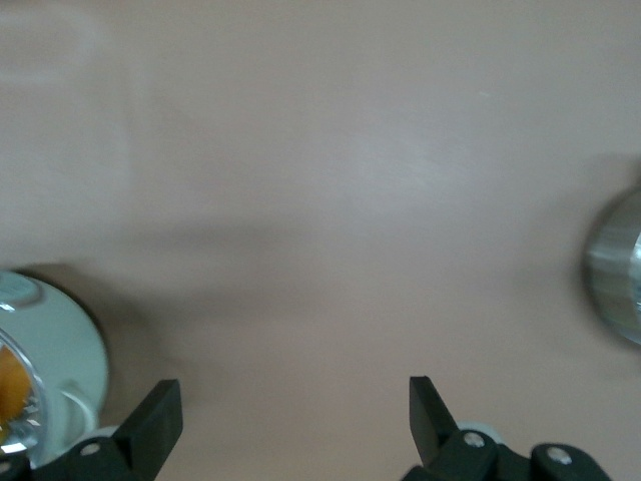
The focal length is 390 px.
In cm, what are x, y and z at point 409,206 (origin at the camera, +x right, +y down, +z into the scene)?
(11.2, -4.6, 50.4)

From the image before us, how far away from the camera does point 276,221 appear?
0.50 metres

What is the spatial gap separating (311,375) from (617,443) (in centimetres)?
45.2

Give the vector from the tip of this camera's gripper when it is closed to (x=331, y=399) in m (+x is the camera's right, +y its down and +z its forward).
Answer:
(0.022, 0.155, 0.365)

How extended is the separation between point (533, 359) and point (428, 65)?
16.52 inches

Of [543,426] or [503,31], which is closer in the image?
[503,31]

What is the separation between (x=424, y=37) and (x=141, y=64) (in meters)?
0.35

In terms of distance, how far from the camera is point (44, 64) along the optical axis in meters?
0.47

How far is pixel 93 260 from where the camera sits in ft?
1.62

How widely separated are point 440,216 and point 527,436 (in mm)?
341

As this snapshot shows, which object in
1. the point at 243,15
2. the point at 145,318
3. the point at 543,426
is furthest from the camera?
the point at 543,426

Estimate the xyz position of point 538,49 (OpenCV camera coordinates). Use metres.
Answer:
(0.274, -0.245, 0.489)

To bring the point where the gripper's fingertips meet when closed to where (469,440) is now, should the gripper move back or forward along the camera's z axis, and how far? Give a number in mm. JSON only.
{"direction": "back", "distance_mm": 60}

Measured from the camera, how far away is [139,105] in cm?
47.7

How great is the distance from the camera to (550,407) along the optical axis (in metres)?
0.54

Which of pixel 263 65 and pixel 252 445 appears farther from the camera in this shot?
pixel 252 445

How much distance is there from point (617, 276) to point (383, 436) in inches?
14.49

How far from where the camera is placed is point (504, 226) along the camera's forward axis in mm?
512

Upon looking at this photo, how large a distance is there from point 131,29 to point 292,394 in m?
0.51

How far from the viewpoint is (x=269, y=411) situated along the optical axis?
0.53 meters

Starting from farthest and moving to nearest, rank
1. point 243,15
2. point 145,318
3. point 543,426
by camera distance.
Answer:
point 543,426 → point 145,318 → point 243,15

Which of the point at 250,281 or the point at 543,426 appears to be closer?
the point at 250,281

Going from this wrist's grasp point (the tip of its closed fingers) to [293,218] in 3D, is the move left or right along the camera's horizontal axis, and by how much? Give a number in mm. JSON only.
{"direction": "left", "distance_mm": 27}

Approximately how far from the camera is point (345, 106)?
487 mm

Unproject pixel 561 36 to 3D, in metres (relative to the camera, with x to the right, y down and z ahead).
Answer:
(0.303, -0.261, 0.488)

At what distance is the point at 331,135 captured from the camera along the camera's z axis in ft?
1.61

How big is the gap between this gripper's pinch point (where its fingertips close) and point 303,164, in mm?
366
